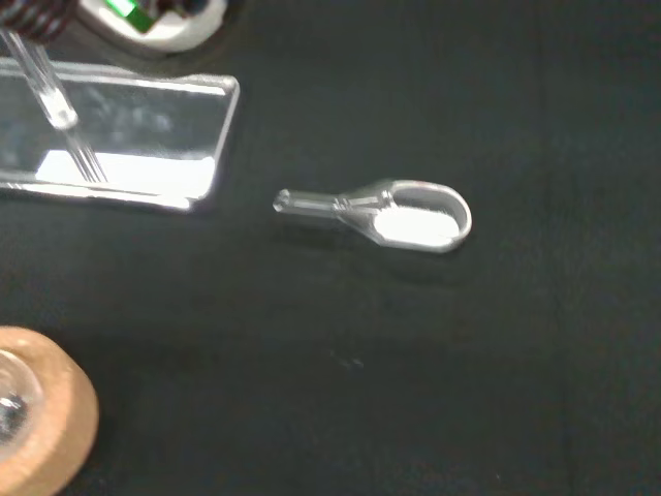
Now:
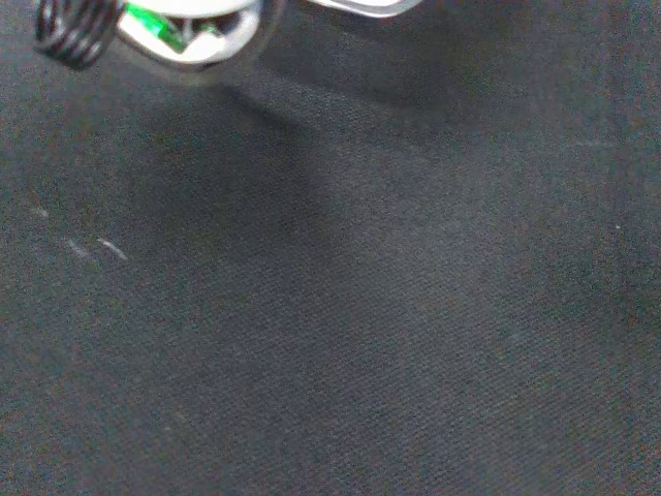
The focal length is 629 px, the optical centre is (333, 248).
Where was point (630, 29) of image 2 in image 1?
[563, 230]
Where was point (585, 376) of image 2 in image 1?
[552, 391]
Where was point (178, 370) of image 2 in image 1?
[396, 404]
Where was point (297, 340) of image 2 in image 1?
[437, 389]
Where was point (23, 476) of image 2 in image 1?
[353, 445]
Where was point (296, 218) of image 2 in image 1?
[427, 341]
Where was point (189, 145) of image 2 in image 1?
[380, 316]
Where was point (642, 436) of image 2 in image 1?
[578, 412]
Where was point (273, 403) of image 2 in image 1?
[432, 413]
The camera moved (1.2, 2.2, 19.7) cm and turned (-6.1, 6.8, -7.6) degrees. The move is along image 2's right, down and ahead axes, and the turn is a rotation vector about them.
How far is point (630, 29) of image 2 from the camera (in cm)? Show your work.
Same point in image 1: (563, 230)
Lens distortion: small
With the camera's turn undone = (563, 230) rotated by (6.1, -6.8, 7.6) degrees = (487, 189)
Shift in y = 189 - 29 = 160 px
Pixels from centre = 189 - 248 = -59 px
Depth = (focal length * move down - pixels from centre * move ahead) / shift = (629 * 2.2 - (-59) * 19.7) / 160 = (1383.8 - (-1162.3)) / 160 = 2546.1 / 160 = 15.9 cm
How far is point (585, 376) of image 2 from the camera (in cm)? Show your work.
Same point in image 1: (552, 391)
Lens distortion: small
With the camera's turn undone = (552, 391) rotated by (6.1, -6.8, 7.6) degrees = (453, 340)
Shift in x = 453 - 585 = -132 px
Pixels from centre = 453 - 333 = 120 px
Depth = (focal length * move right - pixels from centre * move ahead) / shift = (629 * 1.2 - 120 * 19.7) / (-132) = (754.8 - 2364) / (-132) = -1609.2 / (-132) = 12.2 cm
